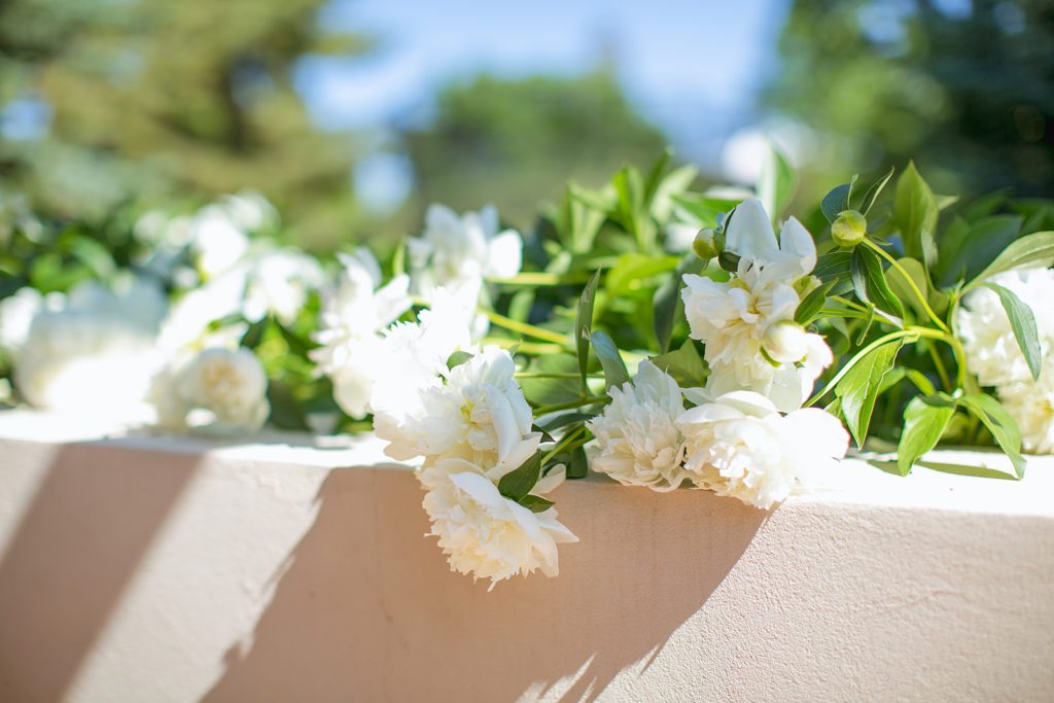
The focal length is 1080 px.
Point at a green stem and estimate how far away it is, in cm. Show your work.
Pixel: (856, 359)
Edges: (803, 406), (923, 327)
Size in pixels = sqrt((923 - 803)**2 + (406 - 327)**2) = 144 px
Actual size ~ 9.7 cm
Depth = focal length * actual size / size in pixels = 1080 * 9.7 / 144 = 72.8 cm
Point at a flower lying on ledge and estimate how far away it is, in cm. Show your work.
Pixel: (758, 446)
Edges: (689, 446), (846, 448)
Size in pixels = sqrt((846 - 689)**2 + (448 - 446)**2) = 157 px
Actual size ~ 10.0 cm
Depth = focal length * actual size / size in pixels = 1080 * 10.0 / 157 = 68.8 cm
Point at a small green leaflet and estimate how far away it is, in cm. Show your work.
Pixel: (585, 325)
Edges: (583, 393), (595, 273)
Size in pixels = sqrt((595 - 583)**2 + (393 - 273)**2) = 121 px
Actual size ~ 8.7 cm
Depth = focal length * actual size / size in pixels = 1080 * 8.7 / 121 = 77.7 cm
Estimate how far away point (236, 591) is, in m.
0.929
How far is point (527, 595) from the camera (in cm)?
81.1
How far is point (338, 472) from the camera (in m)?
0.878
